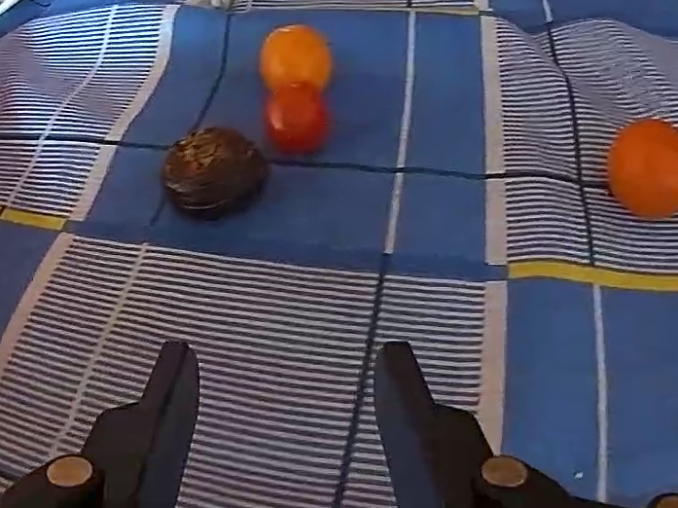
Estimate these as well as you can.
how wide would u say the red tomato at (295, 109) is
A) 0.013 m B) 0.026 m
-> B) 0.026 m
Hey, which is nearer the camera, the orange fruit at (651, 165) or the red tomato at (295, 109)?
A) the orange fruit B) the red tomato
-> A) the orange fruit
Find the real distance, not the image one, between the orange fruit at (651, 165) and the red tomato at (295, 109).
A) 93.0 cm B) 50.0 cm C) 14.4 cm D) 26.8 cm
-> C) 14.4 cm
